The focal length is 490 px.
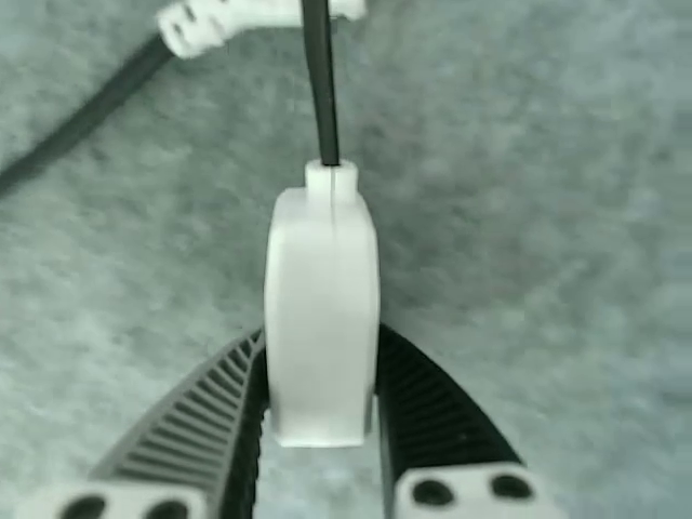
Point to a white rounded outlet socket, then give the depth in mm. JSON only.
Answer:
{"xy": [322, 293], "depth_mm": 92}

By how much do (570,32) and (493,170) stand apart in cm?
2.8

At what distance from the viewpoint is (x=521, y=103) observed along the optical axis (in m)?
0.097

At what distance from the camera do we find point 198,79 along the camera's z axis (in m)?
0.101

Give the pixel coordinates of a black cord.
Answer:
(320, 87)

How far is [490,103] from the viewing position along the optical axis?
0.097 m

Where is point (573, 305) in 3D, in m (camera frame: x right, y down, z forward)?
(0.051, 0.010, 0.109)

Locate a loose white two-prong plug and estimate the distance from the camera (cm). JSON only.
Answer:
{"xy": [221, 21], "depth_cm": 9.1}

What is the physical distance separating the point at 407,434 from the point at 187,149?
73mm

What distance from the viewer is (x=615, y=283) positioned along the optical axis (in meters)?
0.107

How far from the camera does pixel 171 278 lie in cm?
11.5

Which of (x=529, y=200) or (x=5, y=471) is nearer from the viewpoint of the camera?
(x=529, y=200)

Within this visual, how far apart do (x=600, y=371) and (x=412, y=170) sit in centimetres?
6.5

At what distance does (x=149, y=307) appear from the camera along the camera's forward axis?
0.118 meters

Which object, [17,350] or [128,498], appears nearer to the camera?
[128,498]

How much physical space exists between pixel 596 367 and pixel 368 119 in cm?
7.7

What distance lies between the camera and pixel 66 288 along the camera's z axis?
4.65 inches

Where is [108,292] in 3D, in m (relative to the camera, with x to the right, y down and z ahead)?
(-0.056, 0.008, 0.118)

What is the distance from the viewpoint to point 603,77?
0.308ft
